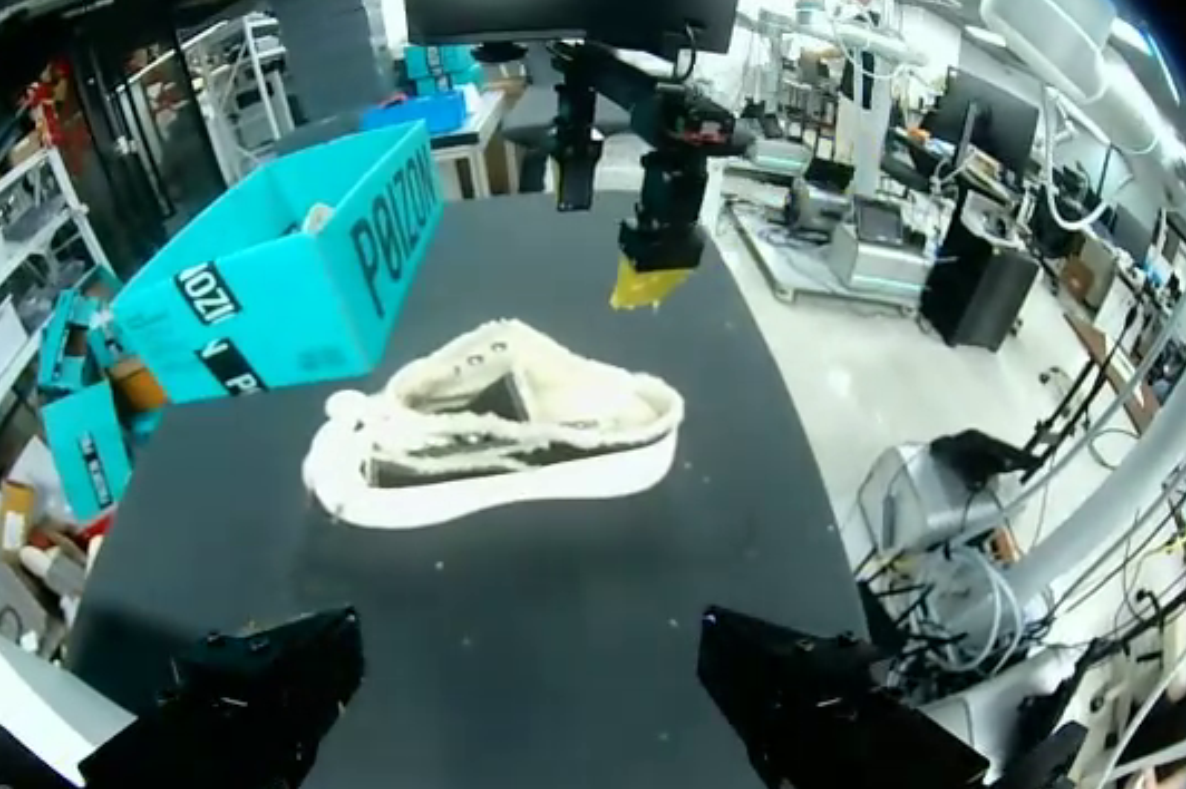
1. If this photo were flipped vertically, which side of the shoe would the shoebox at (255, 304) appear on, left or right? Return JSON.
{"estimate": "left"}
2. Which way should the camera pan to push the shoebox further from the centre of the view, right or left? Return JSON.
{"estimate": "right"}
